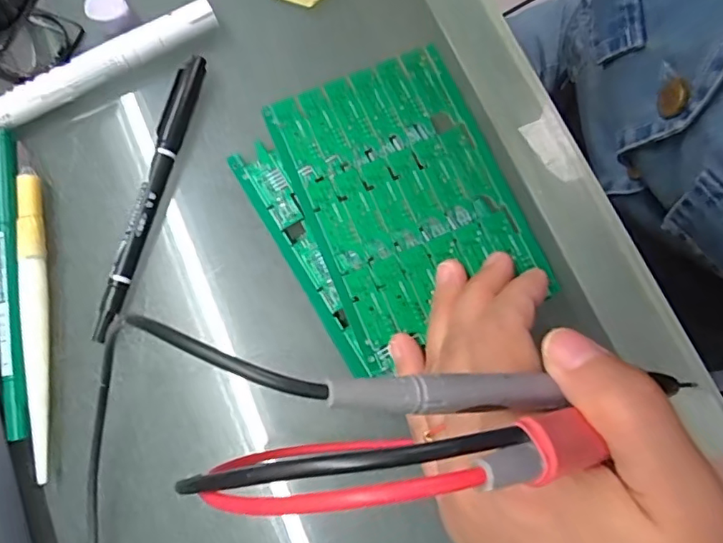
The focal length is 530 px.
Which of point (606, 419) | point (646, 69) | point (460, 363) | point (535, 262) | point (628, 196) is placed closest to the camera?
point (606, 419)

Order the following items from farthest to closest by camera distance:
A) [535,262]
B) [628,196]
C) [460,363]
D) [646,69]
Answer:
1. [628,196]
2. [646,69]
3. [535,262]
4. [460,363]

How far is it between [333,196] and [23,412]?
0.159 meters

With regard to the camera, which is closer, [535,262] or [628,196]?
[535,262]

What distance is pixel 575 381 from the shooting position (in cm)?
14.2

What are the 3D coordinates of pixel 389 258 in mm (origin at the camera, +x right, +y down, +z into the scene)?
(12, -6, 228)

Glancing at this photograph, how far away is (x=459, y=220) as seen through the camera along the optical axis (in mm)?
232

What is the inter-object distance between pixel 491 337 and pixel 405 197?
3.49 inches

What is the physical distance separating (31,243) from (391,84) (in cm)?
17.8

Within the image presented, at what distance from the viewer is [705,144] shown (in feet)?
0.769

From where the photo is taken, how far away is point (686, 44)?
0.762ft

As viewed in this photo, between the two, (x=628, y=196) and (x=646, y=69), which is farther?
(x=628, y=196)

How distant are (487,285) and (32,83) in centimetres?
22.8

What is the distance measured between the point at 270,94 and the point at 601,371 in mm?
204

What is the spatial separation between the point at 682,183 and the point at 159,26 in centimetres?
26.2

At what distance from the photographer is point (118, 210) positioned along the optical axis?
0.243 meters

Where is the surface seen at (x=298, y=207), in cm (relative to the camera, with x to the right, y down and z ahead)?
(-2.8, -2.8, 23.5)

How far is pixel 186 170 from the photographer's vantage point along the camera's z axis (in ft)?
0.838

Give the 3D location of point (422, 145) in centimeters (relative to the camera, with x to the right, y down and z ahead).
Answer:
(2.8, -5.7, 24.0)

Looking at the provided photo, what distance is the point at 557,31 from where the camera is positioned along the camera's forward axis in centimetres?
48.7

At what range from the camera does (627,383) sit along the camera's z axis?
135 mm

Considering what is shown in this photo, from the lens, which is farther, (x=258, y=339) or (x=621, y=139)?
(x=621, y=139)

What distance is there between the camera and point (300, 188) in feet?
0.778
